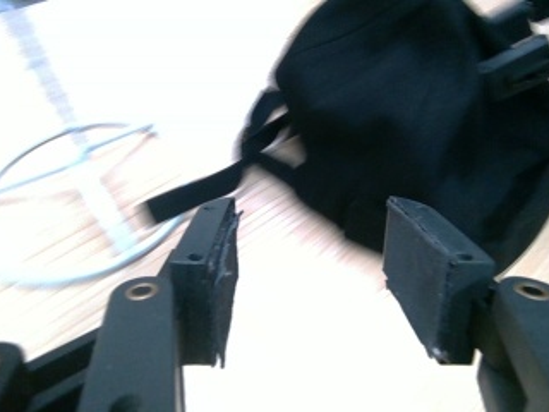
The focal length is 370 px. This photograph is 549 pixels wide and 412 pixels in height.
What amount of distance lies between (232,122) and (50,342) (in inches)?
7.09

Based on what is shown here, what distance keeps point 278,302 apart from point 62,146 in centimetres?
19.1

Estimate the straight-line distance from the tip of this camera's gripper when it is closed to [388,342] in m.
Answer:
0.096

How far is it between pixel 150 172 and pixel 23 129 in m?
0.114

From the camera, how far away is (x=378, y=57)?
0.207 m

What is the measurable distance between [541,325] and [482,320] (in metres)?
0.013

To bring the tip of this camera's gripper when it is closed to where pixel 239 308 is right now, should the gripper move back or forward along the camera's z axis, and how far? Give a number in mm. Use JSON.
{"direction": "forward", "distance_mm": 74}

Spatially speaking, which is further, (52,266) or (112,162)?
(112,162)

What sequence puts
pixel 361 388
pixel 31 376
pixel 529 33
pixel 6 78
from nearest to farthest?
1. pixel 31 376
2. pixel 361 388
3. pixel 529 33
4. pixel 6 78

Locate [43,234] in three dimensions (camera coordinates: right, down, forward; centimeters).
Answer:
(-13.4, 1.6, 21.3)

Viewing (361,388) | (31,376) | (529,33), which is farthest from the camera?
(529,33)

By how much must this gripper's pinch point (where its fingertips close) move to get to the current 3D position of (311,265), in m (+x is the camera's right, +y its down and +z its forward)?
(0.010, 0.026, 0.089)

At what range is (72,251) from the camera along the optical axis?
206mm

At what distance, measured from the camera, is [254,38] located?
1.175 ft

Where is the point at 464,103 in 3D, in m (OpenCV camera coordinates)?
(0.103, -0.055, 0.201)

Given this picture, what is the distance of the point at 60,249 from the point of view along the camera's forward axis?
0.207 m

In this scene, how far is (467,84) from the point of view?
7.92 inches

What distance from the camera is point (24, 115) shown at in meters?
0.282

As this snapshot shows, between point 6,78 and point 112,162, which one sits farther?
point 6,78

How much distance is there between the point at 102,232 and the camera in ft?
0.704

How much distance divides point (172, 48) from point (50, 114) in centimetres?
12.5

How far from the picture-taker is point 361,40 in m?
0.210

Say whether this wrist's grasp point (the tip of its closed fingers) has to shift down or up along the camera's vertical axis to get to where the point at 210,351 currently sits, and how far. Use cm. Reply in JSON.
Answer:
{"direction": "down", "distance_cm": 2.3}

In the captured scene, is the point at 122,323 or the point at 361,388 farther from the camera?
the point at 361,388

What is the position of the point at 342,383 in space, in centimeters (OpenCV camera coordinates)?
(3.0, 7.9, 16.4)

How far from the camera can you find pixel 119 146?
259 millimetres

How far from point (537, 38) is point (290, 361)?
0.200 metres
